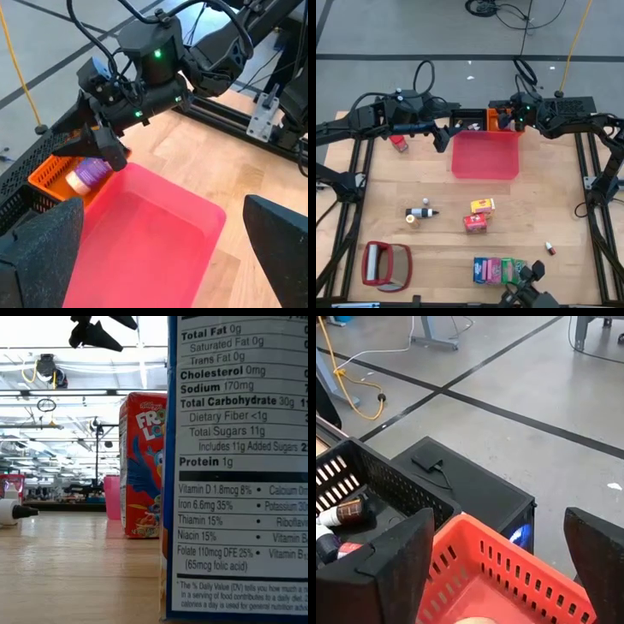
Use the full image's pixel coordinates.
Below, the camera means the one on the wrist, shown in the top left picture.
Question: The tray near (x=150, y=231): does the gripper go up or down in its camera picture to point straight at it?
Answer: Nudge it down.

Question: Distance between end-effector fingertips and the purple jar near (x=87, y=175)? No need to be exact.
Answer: The purple jar near (x=87, y=175) is 36 cm away.

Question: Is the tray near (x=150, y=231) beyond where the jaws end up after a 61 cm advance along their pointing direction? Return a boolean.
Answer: false

